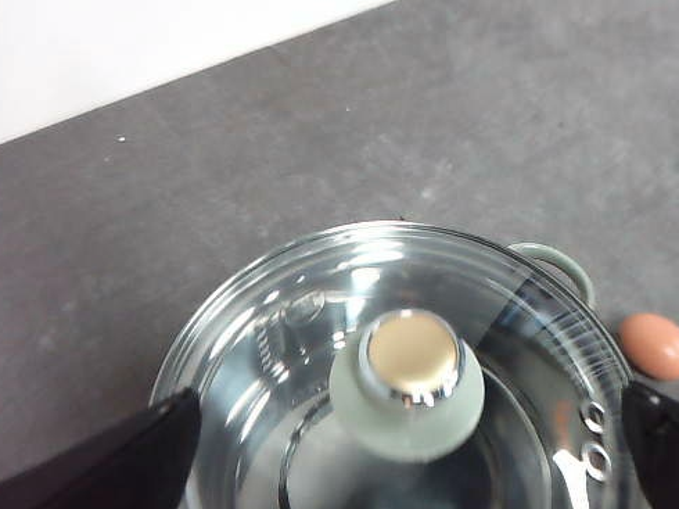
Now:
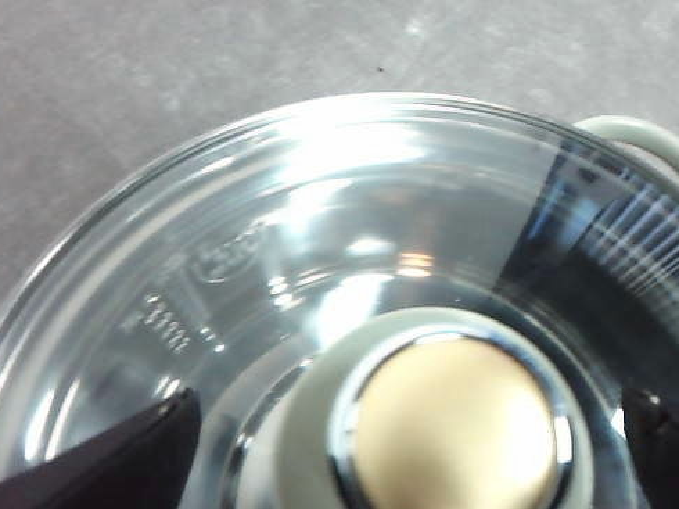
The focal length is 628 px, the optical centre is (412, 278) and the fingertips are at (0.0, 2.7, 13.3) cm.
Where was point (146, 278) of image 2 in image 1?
[258, 318]
